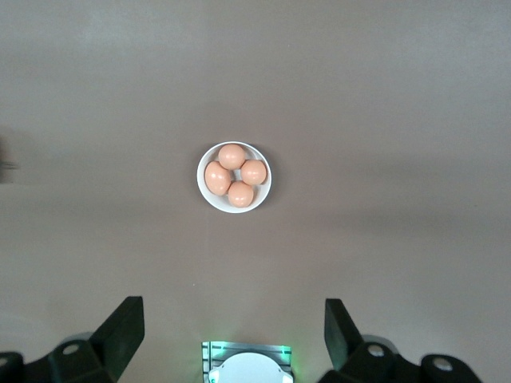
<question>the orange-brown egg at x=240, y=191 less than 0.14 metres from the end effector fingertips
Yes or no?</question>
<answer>No.</answer>
